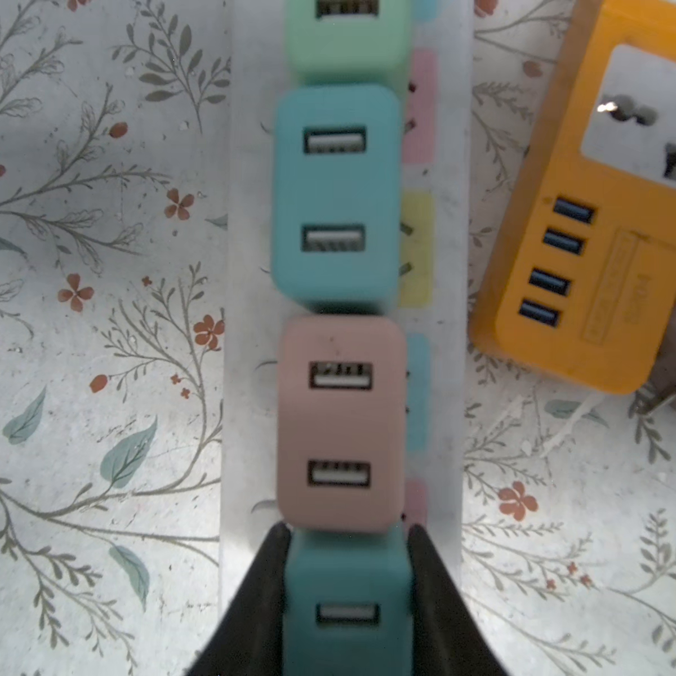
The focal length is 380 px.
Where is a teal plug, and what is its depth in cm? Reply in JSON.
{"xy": [346, 614], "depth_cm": 6.8}
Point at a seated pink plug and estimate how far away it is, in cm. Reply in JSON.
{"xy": [340, 421], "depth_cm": 6.9}
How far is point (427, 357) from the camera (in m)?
0.110
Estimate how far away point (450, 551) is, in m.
0.112
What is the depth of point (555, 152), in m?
0.117
